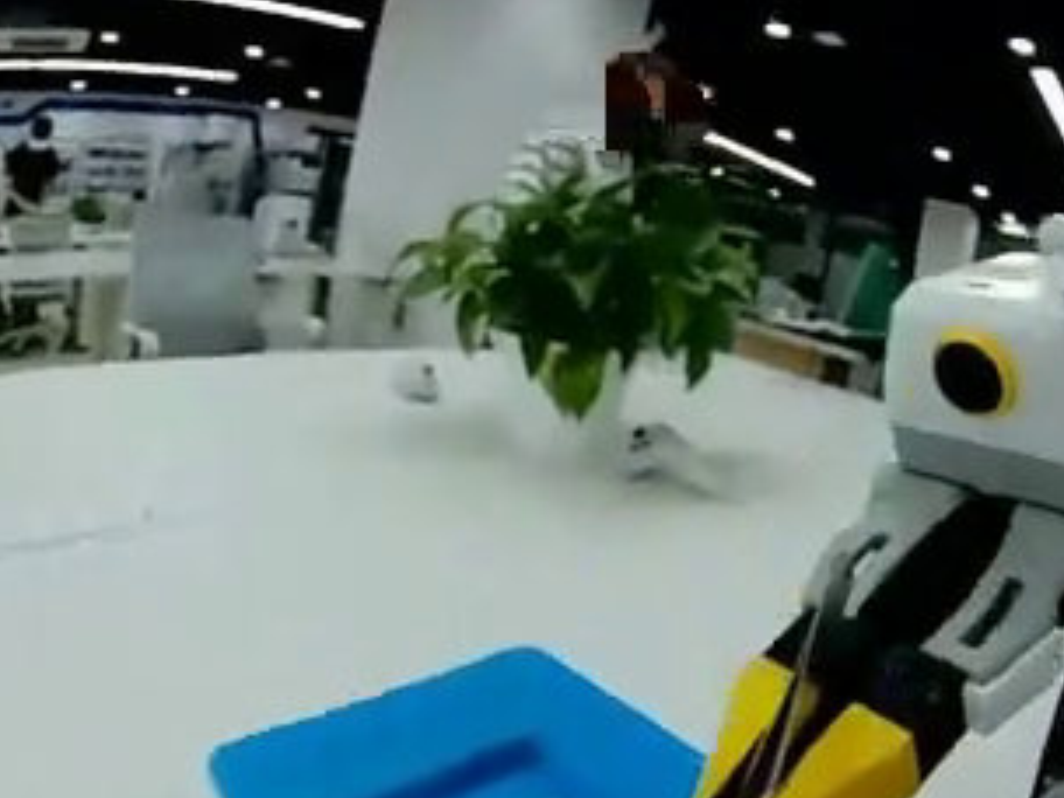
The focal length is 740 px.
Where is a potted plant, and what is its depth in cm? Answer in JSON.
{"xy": [600, 274], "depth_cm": 67.8}
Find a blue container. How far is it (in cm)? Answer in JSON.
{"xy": [505, 757], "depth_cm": 33.4}
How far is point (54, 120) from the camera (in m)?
3.55
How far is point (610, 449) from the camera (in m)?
0.83
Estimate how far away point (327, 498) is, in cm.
60.1
